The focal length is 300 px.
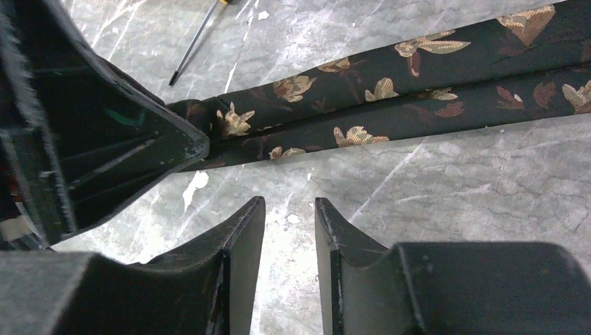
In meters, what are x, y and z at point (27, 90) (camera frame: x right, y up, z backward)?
(-0.080, 0.022, -0.087)

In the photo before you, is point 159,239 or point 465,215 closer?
point 465,215

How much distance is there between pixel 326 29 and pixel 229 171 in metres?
0.114

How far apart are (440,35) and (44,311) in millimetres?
177

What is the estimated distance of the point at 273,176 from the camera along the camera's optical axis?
19.9 centimetres

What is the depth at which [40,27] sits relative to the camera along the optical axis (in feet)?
0.286

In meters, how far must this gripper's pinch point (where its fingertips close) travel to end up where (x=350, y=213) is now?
0.045

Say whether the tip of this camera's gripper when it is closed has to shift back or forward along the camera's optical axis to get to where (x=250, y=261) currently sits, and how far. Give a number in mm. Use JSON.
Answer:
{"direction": "back", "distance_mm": 29}

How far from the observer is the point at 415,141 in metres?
0.166

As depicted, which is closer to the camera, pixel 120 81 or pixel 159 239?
pixel 120 81

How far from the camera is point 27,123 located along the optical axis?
9.0 cm

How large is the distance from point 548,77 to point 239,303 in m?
0.163

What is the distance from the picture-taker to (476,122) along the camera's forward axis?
0.487 feet

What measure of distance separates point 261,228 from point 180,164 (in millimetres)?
55

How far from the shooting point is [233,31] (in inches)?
8.68

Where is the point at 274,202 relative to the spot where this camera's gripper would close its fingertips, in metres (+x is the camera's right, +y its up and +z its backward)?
(-0.011, -0.005, -0.048)

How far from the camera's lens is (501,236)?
0.482 feet

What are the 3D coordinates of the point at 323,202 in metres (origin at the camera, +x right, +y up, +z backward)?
(0.010, -0.016, -0.135)

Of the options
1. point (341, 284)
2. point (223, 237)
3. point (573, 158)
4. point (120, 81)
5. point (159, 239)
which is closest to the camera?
point (341, 284)

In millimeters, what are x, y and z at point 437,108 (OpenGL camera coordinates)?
(70, 30, -156)

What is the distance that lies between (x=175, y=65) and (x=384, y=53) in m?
0.167

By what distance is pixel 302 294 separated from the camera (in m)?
0.185

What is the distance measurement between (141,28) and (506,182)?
0.294m

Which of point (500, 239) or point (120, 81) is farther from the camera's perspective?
point (500, 239)

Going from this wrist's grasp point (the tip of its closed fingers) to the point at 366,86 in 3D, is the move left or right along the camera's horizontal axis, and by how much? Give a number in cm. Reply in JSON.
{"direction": "right", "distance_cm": 4.1}

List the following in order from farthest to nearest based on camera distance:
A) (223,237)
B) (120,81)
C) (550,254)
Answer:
(120,81) > (223,237) > (550,254)

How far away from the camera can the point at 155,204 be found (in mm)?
239
